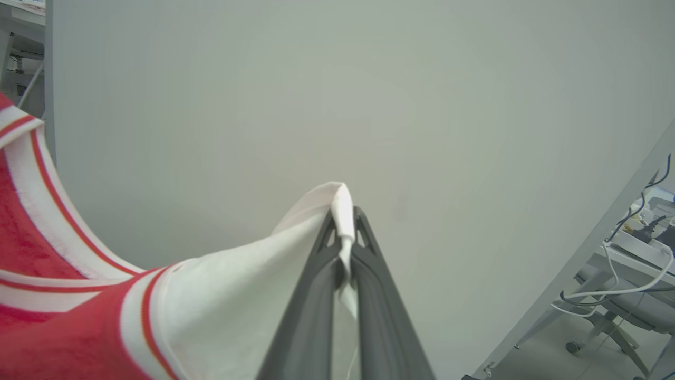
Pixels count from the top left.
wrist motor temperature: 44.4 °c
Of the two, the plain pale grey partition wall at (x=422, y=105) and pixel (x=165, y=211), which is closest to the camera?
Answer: The plain pale grey partition wall at (x=422, y=105)
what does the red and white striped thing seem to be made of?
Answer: some kind of fabric
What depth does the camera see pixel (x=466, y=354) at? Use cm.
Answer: Approximately 56.3 cm
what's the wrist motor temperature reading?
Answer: the wrist motor is reading 44.4 °c.
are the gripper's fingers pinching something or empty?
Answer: they're pinching a bit of the cloth.
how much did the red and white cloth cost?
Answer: can't tell from a photo
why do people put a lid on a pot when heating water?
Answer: so it boils faster
